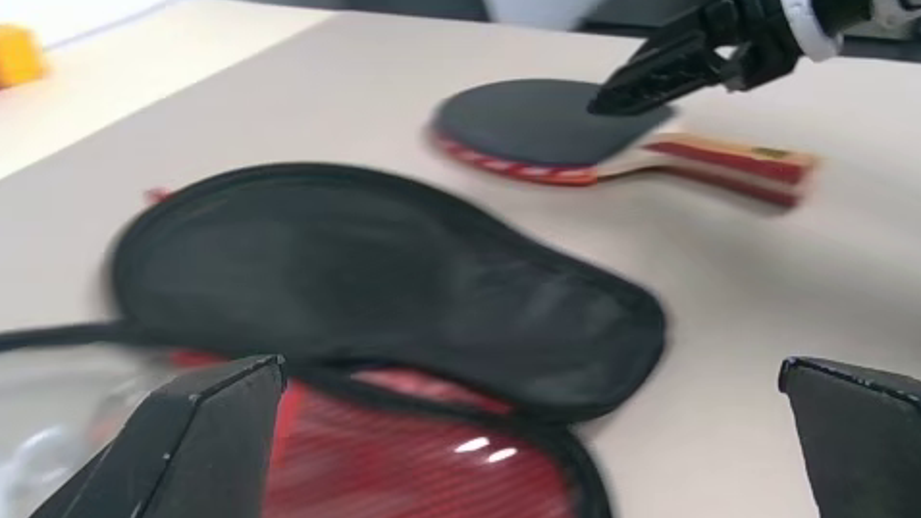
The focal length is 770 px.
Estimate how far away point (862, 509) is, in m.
0.08
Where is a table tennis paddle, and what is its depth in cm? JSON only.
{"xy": [505, 141], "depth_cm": 49.7}
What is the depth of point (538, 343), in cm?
31.9
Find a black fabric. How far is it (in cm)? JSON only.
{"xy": [476, 305], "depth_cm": 34.2}
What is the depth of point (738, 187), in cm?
45.2
